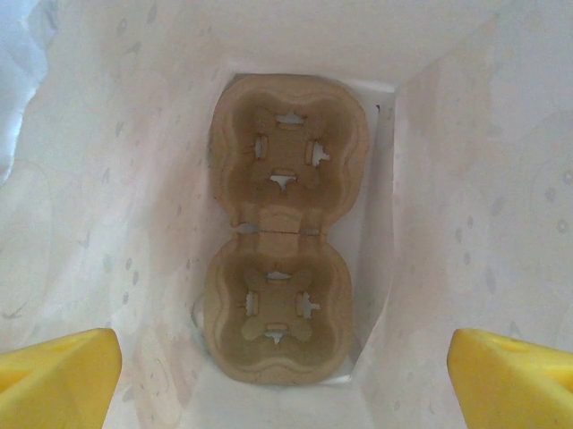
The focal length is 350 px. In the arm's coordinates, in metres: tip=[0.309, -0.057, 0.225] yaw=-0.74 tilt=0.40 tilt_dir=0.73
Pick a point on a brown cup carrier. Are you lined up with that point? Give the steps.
Brown cup carrier: pixel (289, 134)
Going straight down, the gripper lands at: (272, 249)
Offset right in the image ≈ 0.015 m
Offset up in the image ≈ 0.089 m
Image right, in the arm's axes = (cos(yaw), sin(yaw)) = (cos(-0.74), sin(-0.74)) = (0.738, -0.674)
Image up, in the arm's axes = (-sin(yaw), cos(yaw)) = (0.674, 0.738)
Move = offset right × image right + offset up × image up = 0.015 × (0.738, -0.674) + 0.089 × (0.674, 0.738) = (0.071, 0.056) m
Goal = tip + move = (0.309, -0.057) + (0.071, 0.056) = (0.380, -0.001) m
Distance to move = √(0.071² + 0.056²) = 0.090 m
Lined up (within 0.02 m)? 0.090 ≥ 0.02, so no
